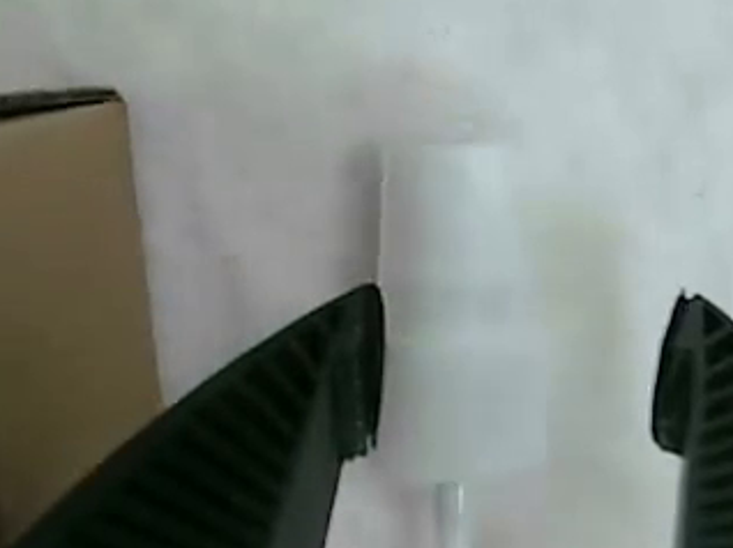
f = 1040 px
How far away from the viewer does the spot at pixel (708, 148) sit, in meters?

0.142 meters

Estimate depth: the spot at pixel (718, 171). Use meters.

0.143 meters

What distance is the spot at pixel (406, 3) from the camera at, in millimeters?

141 millimeters

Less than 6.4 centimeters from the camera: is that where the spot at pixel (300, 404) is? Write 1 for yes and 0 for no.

0

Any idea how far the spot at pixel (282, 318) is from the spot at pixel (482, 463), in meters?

0.037 meters

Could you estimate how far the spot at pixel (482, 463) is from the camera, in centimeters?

15.4 centimeters

